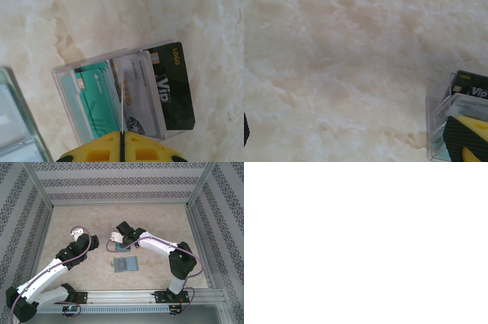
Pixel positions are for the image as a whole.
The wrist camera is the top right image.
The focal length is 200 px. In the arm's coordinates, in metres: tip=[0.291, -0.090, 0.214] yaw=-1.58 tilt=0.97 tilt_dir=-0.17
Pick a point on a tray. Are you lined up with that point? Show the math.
Tray: at (432, 127)
Going straight down, the gripper lands at: (311, 147)
Gap right in the picture ≈ 0.181 m
Gap up in the picture ≈ 0.030 m
Picture right, in the arm's axes = (cos(yaw), sin(yaw)) = (cos(-1.58), sin(-1.58)) = (-0.009, -1.000)
Picture up, in the arm's axes = (-sin(yaw), cos(yaw)) = (1.000, -0.009)
Move = gap right × picture right + gap up × picture up = 0.181 × (-0.009, -1.000) + 0.030 × (1.000, -0.009) = (0.028, -0.181) m
Goal = tip + move = (0.291, -0.090) + (0.028, -0.181) = (0.319, -0.271) m
Length of the move = √(0.028² + (-0.181)²) = 0.183 m
Lined up (within 0.02 m)? 0.183 ≥ 0.02, so no
